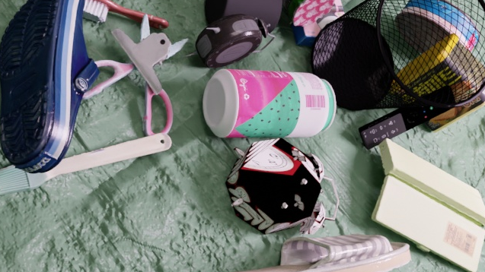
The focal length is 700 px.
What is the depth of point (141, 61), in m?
0.878
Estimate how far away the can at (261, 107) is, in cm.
93.1
